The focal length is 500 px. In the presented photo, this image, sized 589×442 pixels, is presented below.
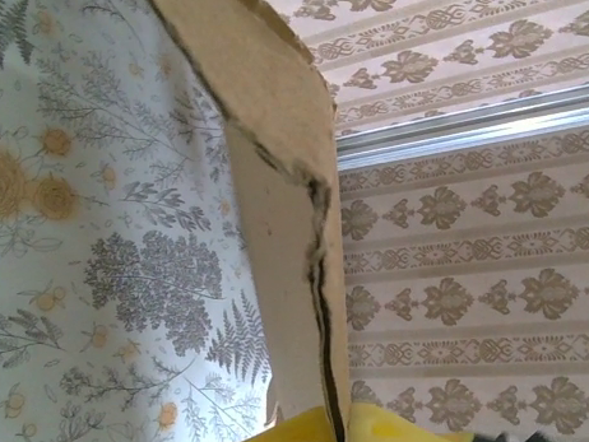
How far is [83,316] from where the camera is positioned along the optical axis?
13.55 inches

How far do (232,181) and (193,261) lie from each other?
0.365 ft

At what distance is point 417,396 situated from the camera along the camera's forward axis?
0.654 m

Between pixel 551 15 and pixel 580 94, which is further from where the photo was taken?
pixel 580 94

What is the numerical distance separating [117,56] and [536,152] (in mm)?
556

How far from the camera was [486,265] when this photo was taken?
26.31 inches

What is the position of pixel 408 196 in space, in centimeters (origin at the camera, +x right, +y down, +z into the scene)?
(17.7, -3.7, 76.0)

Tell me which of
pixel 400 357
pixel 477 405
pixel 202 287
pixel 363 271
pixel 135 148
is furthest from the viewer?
pixel 363 271

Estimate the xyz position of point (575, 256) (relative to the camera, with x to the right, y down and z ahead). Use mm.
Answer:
(367, 46, 616)

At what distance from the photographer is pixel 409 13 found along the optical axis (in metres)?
0.553

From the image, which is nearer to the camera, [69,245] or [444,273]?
[69,245]

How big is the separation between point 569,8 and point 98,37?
476mm

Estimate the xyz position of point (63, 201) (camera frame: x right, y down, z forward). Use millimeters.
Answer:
(-154, -12, 345)

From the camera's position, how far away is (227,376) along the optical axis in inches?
18.64

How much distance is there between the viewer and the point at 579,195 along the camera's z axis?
0.639 m

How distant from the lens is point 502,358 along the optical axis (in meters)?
0.619

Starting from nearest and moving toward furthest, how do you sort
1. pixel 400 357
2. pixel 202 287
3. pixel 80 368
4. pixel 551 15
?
pixel 80 368 < pixel 202 287 < pixel 551 15 < pixel 400 357

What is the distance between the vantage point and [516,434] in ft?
1.914

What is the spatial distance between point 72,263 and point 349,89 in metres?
0.463

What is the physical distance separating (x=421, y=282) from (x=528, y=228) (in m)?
0.165

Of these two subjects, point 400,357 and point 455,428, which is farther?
point 400,357

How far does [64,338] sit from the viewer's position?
0.329 m

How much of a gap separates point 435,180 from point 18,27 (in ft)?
1.865
